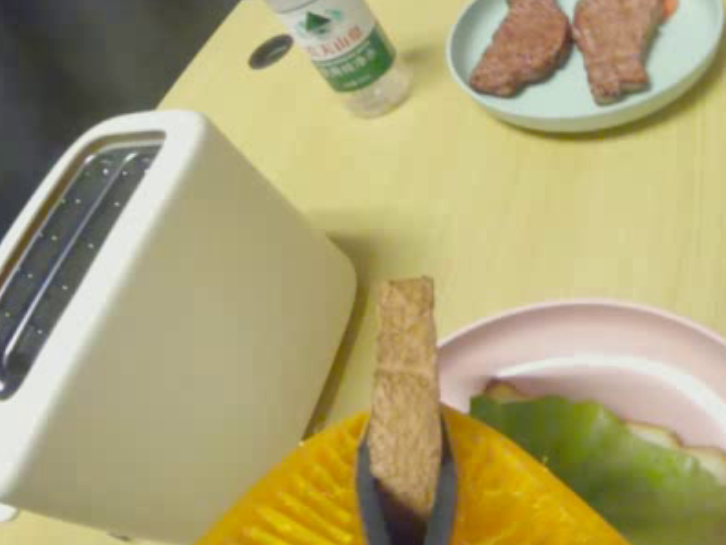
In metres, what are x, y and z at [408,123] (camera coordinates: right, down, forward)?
(0.034, -0.128, 0.437)

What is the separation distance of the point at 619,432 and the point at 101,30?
815 millimetres

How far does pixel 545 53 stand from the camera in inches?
14.86

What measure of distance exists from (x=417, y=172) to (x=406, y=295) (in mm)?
265

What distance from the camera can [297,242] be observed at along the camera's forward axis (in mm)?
313

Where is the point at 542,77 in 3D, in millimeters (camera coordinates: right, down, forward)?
(126, -155, 388)

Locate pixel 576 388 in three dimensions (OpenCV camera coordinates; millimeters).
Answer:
(96, 64, 260)

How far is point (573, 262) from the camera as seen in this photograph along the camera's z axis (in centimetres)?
31.2

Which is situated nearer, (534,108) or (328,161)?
(534,108)

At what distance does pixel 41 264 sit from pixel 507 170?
277 millimetres

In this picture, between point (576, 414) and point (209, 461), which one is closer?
point (576, 414)

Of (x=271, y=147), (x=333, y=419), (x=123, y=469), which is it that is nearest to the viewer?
(x=123, y=469)

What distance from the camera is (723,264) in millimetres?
264

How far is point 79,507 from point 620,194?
32.7cm

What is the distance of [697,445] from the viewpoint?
8.55 inches

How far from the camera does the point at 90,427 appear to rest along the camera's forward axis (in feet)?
0.706

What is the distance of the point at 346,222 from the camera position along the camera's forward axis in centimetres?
41.3

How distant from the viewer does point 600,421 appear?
0.750 feet

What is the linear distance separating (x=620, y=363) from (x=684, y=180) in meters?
0.133

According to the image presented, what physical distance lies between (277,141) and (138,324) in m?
0.313

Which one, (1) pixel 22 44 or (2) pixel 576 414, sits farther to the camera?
(1) pixel 22 44

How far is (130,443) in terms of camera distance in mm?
233

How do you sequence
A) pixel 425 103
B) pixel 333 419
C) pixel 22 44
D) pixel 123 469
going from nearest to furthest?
pixel 123 469 → pixel 333 419 → pixel 425 103 → pixel 22 44
